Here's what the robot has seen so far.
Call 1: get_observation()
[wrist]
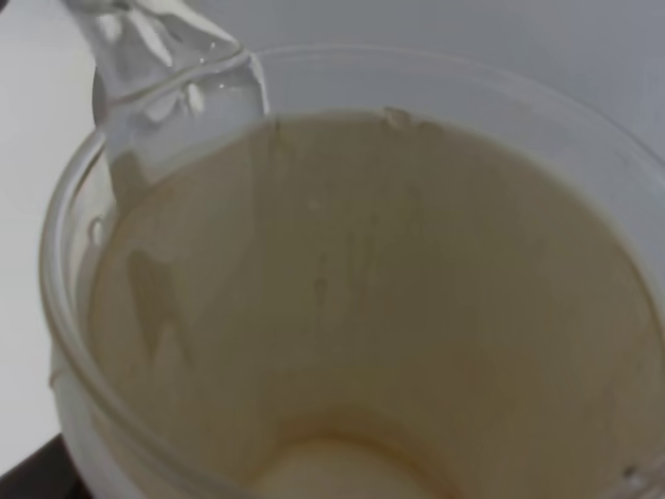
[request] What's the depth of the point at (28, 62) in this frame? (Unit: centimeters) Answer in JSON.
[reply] {"estimate_cm": 23.2}
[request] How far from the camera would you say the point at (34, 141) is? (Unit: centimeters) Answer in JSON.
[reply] {"estimate_cm": 24.7}
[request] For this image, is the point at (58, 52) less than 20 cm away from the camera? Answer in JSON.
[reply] {"estimate": false}
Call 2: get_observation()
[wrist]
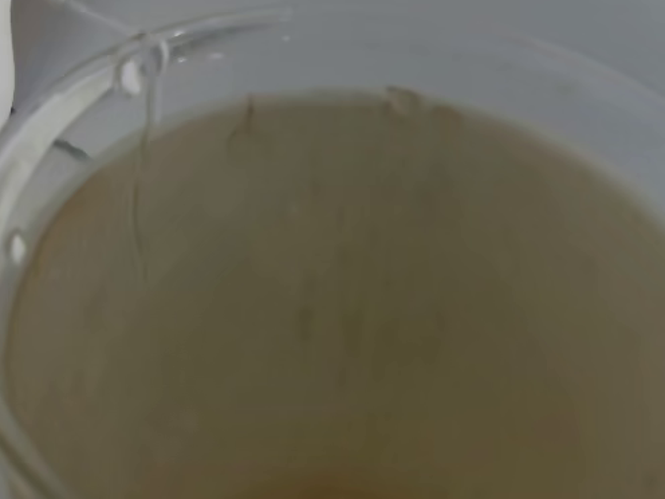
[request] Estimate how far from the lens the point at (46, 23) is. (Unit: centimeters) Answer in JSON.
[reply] {"estimate_cm": 27.1}
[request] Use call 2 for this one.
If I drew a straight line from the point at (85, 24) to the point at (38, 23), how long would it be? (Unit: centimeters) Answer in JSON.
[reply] {"estimate_cm": 2.1}
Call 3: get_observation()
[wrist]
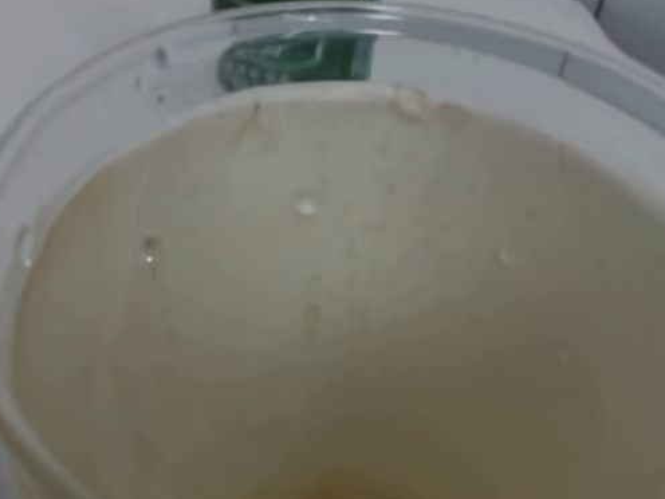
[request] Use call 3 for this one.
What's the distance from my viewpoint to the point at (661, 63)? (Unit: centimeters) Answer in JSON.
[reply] {"estimate_cm": 40.4}
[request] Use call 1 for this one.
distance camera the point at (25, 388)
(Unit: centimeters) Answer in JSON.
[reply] {"estimate_cm": 28.9}
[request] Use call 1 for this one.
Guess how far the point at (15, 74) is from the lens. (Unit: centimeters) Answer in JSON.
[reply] {"estimate_cm": 22.9}
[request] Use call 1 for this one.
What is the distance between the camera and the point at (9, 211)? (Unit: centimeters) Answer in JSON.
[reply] {"estimate_cm": 24.9}
